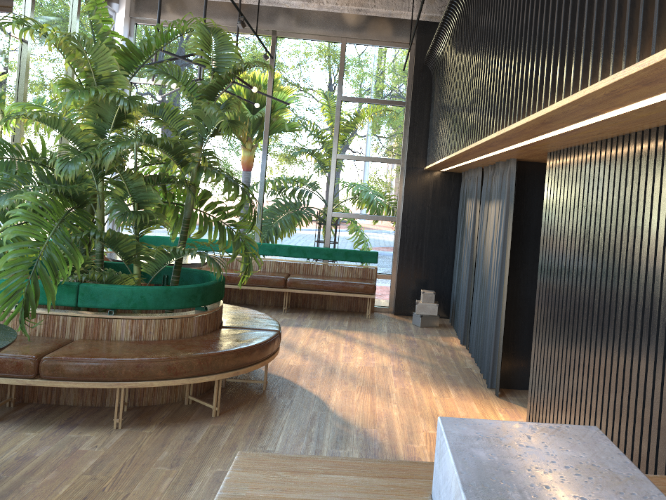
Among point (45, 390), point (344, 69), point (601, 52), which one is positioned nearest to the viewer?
point (601, 52)

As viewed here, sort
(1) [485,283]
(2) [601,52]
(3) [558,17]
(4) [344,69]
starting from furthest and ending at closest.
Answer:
(4) [344,69] → (1) [485,283] → (3) [558,17] → (2) [601,52]

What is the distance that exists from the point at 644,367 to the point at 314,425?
242cm

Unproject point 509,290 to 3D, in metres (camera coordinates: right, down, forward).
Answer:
(1.57, 0.36, 5.44)

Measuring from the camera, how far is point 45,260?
442 cm

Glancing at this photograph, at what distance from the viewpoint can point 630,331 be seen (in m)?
2.83

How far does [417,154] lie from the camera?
27.7 feet

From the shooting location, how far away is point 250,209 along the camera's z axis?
5.26 metres

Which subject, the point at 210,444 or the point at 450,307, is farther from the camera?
the point at 450,307

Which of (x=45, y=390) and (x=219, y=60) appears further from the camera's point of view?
(x=219, y=60)

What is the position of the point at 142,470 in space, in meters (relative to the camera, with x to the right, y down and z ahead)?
(-1.04, 1.21, 3.70)

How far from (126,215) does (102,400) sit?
1.29 m

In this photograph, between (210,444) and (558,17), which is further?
(210,444)

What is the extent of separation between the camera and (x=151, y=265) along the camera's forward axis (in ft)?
17.3

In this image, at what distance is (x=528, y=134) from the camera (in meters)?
3.36

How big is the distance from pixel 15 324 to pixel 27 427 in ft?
2.50

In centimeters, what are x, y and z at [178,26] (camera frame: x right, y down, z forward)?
(-138, -200, 561)

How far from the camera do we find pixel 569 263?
3.75 m

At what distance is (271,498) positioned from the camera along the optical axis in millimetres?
1198

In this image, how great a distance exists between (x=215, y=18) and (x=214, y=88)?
395 centimetres

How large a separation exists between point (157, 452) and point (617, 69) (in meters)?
3.32

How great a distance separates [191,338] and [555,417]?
261cm

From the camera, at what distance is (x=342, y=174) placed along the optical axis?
28.7 ft
